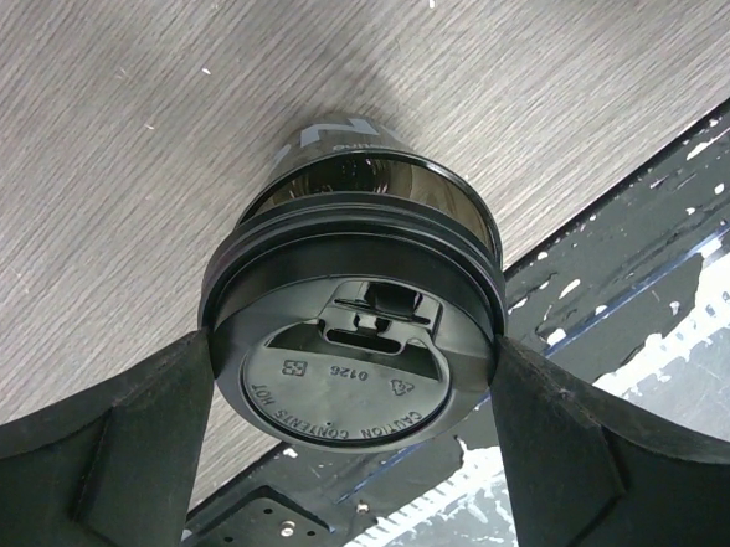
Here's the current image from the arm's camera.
In this image, which is closer: the point at (152,204) or the point at (720,422)? Answer in a sentence.
Answer:
Out of the point at (152,204) and the point at (720,422), closest to the camera is the point at (152,204).
Range to the point at (705,158)? Answer in a sentence.
Answer:
The estimated depth of the point at (705,158) from the camera is 26.7cm.
Of the two, the point at (166,522) and the point at (104,371), which is closest to the camera? Answer in a sentence.
Answer:
Comparing how far the point at (166,522) and the point at (104,371) are from the camera, the nearer is the point at (166,522).
Check the photo: how much farther is the point at (163,189) than the point at (330,427)? Answer in a sentence.
Answer:
In this image, the point at (163,189) is behind the point at (330,427) by roughly 8.2cm.
